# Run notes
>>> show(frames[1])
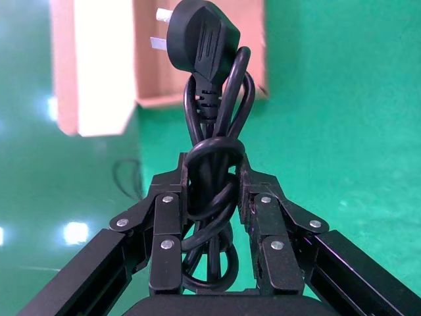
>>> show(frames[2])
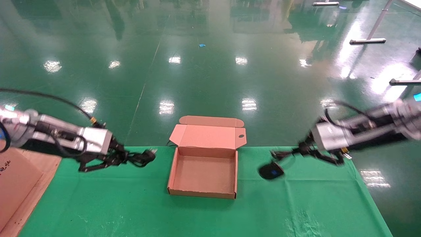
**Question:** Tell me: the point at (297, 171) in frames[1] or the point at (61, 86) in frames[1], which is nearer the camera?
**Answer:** the point at (297, 171) in frames[1]

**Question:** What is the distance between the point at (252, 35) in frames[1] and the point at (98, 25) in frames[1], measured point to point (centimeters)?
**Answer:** 26.2 cm

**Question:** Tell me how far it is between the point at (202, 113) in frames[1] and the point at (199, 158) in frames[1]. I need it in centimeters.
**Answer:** 2.6 cm

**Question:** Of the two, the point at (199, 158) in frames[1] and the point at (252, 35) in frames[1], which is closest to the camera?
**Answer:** the point at (199, 158) in frames[1]

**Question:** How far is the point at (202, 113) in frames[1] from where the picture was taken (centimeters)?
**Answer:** 15.3 cm

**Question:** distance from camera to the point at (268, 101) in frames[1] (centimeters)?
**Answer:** 39.5 cm

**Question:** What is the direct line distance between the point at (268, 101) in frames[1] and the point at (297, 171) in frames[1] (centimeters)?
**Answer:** 10.3 cm

